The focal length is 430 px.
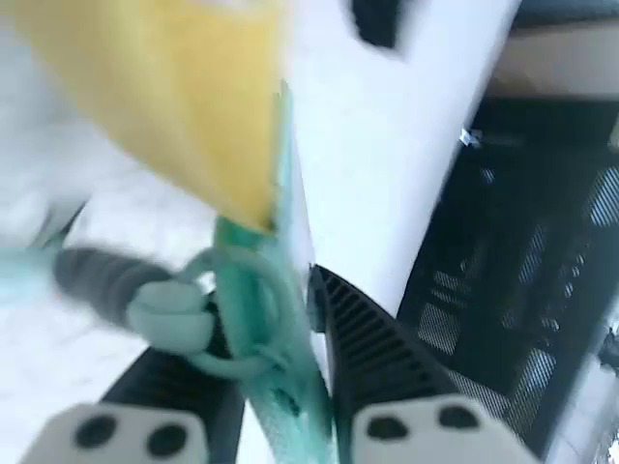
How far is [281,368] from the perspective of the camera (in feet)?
0.326

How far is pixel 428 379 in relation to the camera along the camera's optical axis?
0.090m

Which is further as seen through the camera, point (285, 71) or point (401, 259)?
point (401, 259)

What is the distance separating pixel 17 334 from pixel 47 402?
0.144ft

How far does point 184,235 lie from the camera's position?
25.5 centimetres

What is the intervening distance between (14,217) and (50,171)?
0.024 metres

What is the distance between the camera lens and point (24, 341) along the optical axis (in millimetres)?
204

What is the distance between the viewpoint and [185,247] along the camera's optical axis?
0.843ft

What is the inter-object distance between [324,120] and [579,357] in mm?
341

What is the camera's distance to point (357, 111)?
362 mm

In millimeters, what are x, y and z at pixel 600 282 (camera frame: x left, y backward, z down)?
(-281, -438, 50)

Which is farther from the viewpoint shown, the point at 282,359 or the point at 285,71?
the point at 285,71

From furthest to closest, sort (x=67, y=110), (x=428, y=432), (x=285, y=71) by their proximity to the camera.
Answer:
1. (x=285, y=71)
2. (x=67, y=110)
3. (x=428, y=432)

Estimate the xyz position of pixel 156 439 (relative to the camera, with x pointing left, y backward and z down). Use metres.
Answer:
(0.027, -0.073, 0.035)

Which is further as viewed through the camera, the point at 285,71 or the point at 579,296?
the point at 579,296

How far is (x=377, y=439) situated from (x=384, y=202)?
0.368 m

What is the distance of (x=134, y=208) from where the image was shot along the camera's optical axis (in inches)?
8.97

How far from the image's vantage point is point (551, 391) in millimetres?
438

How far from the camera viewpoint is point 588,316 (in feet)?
1.426

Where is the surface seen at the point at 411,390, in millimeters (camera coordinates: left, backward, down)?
(-18, -87, 32)

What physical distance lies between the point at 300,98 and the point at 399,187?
7.03 inches

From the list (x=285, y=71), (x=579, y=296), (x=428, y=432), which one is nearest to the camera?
(x=428, y=432)

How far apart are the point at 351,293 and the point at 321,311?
0.036 feet
